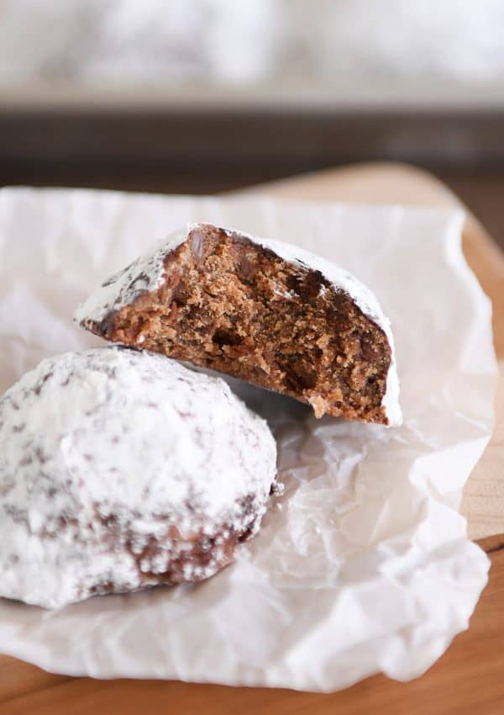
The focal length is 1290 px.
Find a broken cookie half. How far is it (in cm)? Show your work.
Position in the image: (257, 320)
Endpoints: (116, 274), (393, 362)
Apparent size = sqrt((393 - 116)^2 + (362 - 274)^2) = 291 px
Real size ≈ 4.7 cm
Depth = focal length * real size / apparent size = 1290 * 4.7 / 291 = 20.8 cm
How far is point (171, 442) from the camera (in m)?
0.19
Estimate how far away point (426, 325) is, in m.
0.24
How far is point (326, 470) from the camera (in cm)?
21.4
